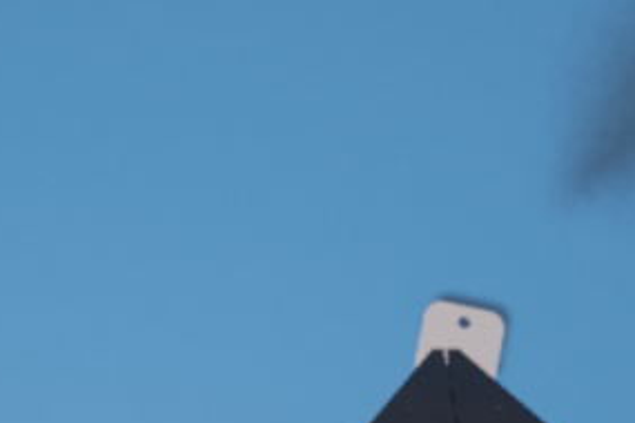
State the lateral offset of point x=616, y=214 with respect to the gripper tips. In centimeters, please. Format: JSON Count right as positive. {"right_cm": 6}
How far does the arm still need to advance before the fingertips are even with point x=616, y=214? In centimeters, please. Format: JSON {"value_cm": 8}
